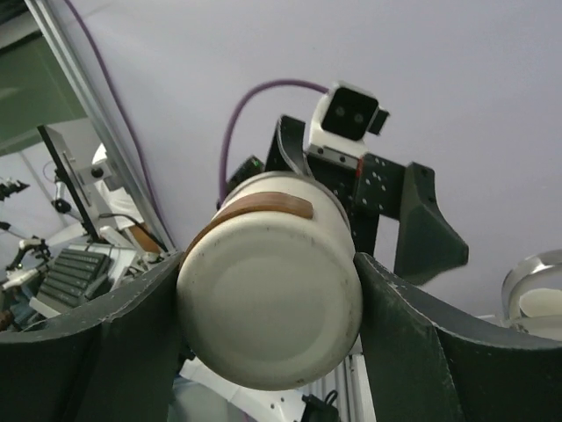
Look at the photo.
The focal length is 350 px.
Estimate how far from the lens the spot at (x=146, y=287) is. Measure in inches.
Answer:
4.0 in
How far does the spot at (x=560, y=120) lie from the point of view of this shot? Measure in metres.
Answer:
0.608 m
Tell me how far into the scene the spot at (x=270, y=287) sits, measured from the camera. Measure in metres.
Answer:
0.112 m
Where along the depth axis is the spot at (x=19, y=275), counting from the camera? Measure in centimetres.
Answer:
257.8 cm
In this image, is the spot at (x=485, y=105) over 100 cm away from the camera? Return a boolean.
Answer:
false
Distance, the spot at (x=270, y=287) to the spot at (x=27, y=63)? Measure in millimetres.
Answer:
4666 mm
